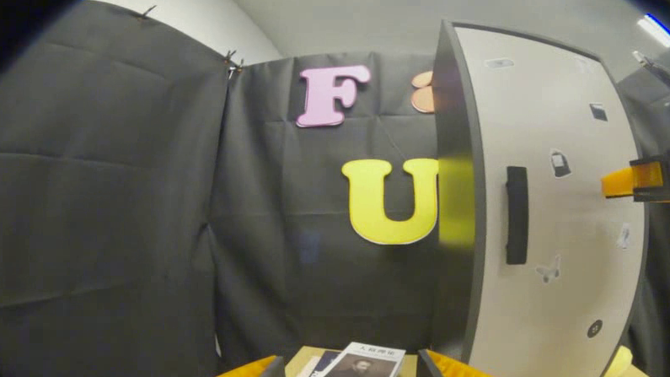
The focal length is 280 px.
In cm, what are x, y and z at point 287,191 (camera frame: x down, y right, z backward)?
(1.1, -17.6, -99.8)

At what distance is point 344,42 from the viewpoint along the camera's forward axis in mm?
2628

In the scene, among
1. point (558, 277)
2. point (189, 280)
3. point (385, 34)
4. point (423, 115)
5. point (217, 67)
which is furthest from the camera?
point (385, 34)

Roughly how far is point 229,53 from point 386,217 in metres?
1.283

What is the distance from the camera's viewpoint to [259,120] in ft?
3.628

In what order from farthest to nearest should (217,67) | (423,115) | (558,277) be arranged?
(217,67) > (423,115) > (558,277)

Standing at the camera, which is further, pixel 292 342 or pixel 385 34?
pixel 385 34

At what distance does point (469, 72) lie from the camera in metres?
0.392

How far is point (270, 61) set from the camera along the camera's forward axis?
119.3 cm

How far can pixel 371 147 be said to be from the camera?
100.2 centimetres

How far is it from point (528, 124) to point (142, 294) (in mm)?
1089

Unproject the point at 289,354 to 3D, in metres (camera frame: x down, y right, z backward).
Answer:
(0.742, -0.197, -0.873)

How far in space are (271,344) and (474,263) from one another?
0.904 metres

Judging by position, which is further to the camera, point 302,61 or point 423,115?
point 302,61

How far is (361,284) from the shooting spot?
2.843 feet

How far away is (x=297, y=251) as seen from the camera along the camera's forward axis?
93.4 cm

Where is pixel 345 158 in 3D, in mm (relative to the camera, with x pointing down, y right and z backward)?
(-130, 37, -1004)

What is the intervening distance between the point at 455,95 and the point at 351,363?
0.772 meters

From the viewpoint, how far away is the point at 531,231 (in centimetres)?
32.5

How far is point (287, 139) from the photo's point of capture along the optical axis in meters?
1.062

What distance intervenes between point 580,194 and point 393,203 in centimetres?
63.9

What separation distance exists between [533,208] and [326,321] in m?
0.820

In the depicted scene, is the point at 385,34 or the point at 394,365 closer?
the point at 394,365
